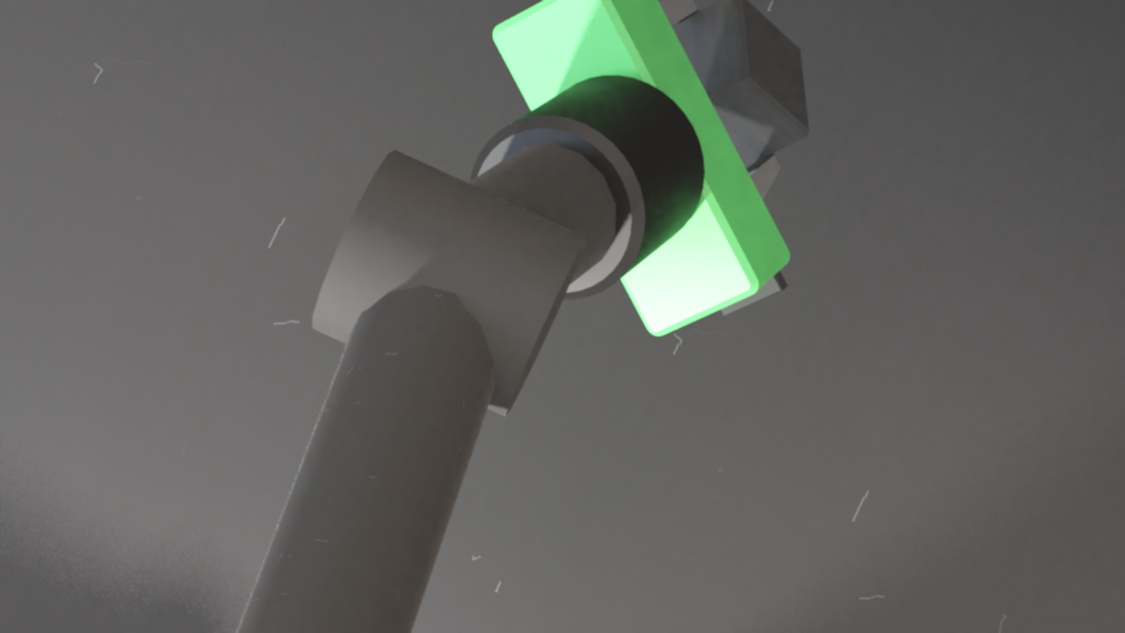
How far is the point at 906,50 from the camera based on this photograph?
1201mm

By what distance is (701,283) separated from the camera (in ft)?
2.840

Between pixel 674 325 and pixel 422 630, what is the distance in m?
0.346

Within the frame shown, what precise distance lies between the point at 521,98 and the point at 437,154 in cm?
4.3

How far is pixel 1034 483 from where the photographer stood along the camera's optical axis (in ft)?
3.892

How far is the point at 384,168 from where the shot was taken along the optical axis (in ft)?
2.422

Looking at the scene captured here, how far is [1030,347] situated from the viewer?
1191 millimetres

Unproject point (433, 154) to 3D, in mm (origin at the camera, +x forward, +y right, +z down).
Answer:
(1198, -54, -68)

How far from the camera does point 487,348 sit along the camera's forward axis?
0.729 metres

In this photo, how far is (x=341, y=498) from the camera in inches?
27.12

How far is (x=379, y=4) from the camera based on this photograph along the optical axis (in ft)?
3.947

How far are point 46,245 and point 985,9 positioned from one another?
0.408m

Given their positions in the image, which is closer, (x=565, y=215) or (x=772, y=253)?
(x=565, y=215)

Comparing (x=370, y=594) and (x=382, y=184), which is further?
(x=382, y=184)

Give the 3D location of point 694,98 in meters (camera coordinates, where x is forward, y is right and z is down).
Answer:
(0.873, 0.041, -0.067)

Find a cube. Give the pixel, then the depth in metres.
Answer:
[748, 76], 0.918 metres

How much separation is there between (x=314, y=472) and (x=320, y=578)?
1.32 inches

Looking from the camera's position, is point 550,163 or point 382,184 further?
point 550,163
